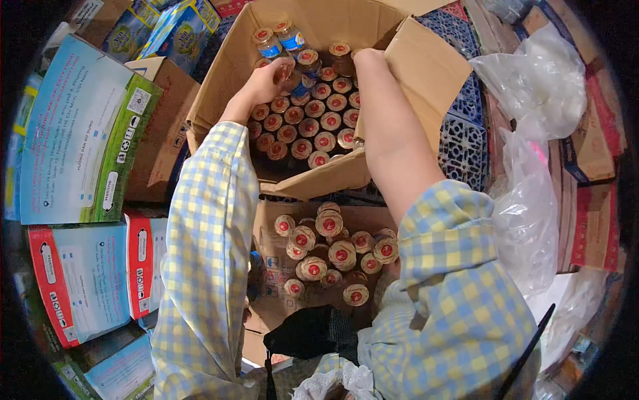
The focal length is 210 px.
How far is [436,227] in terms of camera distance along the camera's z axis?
0.111 m

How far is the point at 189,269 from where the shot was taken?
150 mm

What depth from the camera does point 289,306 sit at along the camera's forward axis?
504mm

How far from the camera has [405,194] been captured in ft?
0.461

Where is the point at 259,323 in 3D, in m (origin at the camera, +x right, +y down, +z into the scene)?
(-0.181, 0.367, 0.514)

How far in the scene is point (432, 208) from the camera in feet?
0.383

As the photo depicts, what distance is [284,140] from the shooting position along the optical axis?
0.451 metres

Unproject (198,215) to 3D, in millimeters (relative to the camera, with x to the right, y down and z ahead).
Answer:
(-122, 15, 179)

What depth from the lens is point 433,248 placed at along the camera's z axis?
10.8 cm

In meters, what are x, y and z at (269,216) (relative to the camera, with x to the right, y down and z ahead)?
(-0.130, 0.039, 0.518)

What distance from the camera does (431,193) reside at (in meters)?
0.118

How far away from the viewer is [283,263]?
51.3 cm
